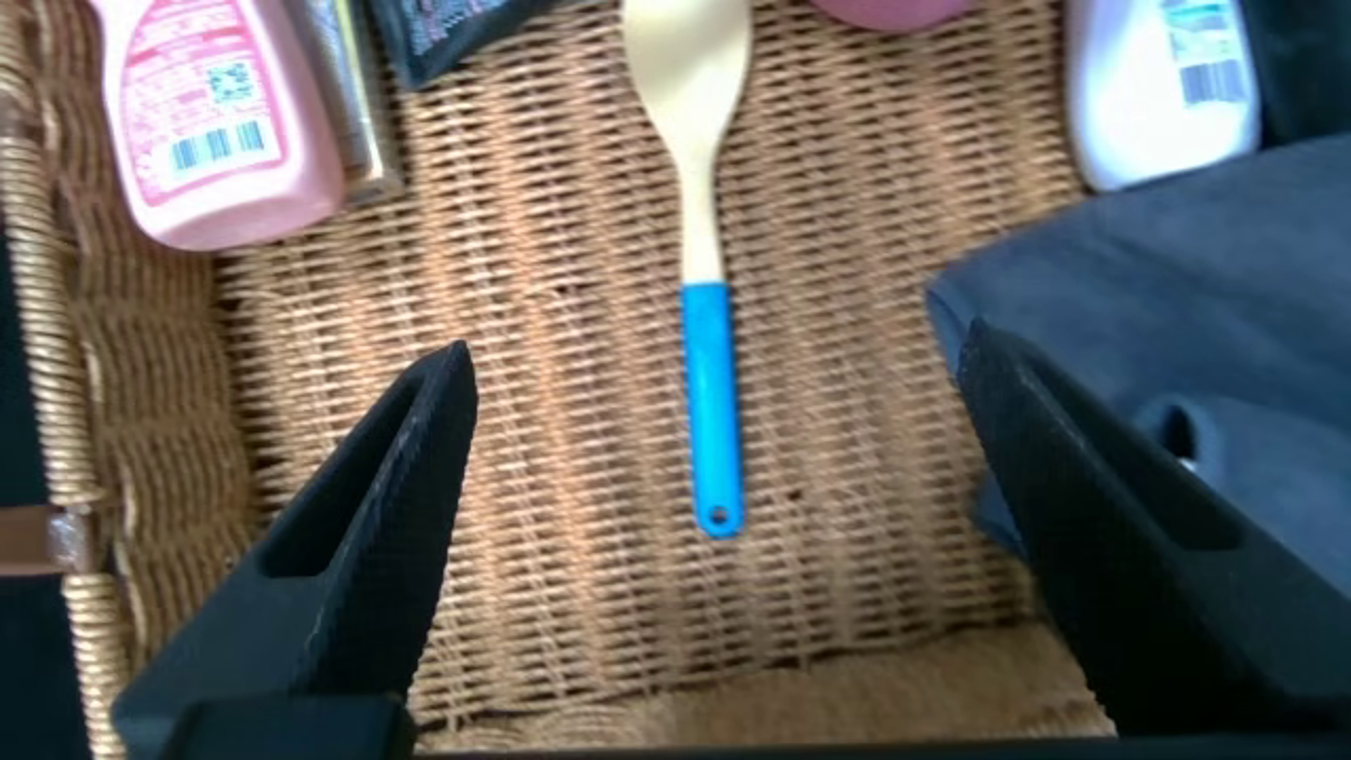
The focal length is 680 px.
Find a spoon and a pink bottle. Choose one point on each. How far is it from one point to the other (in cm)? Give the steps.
Spoon: at (706, 317), depth ≈ 21.2 cm
Pink bottle: at (212, 117), depth ≈ 17.4 cm
Gap in the image plane ≈ 13.8 cm
Depth gap = 21.2 - 17.4 = 3.8 cm
Straight-line distance = √(gap in the image plane² + depth gap²) = √(13.8² + 3.8²) = 14.3 cm
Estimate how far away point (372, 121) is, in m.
0.210
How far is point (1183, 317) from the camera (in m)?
0.197
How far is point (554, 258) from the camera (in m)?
0.226
